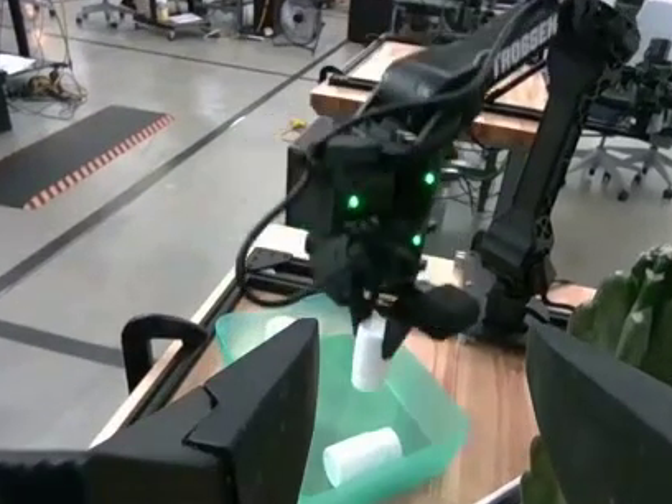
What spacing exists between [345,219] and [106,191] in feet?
9.35

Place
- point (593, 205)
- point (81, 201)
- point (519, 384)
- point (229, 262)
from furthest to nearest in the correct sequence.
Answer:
point (593, 205) → point (81, 201) → point (229, 262) → point (519, 384)

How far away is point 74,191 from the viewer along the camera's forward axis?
294.3cm

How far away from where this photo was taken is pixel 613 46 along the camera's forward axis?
52.2 cm

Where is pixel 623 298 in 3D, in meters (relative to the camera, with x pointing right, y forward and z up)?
(0.126, 0.222, -0.020)

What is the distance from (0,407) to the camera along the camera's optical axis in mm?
1693

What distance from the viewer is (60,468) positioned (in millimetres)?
37

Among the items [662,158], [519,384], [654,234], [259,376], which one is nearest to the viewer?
[259,376]

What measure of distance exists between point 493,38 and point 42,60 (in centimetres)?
480.5

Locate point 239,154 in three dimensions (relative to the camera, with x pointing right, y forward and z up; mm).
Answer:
(-618, 3561, 640)

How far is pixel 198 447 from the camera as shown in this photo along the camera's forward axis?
6.0 cm

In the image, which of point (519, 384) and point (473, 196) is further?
point (473, 196)

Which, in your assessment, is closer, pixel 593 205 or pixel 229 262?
pixel 229 262

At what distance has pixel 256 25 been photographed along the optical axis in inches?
247.24

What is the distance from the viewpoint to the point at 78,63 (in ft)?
16.32

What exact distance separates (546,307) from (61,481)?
80.1 centimetres

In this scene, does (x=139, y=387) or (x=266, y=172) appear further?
(x=266, y=172)

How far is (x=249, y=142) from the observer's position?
12.307ft

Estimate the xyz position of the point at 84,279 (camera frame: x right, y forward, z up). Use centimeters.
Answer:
(-102.6, 228.5, -11.3)

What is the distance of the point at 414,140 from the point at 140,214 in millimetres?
2585

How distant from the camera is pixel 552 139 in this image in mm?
591

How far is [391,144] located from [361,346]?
0.22 metres

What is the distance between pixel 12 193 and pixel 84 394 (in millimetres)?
1602
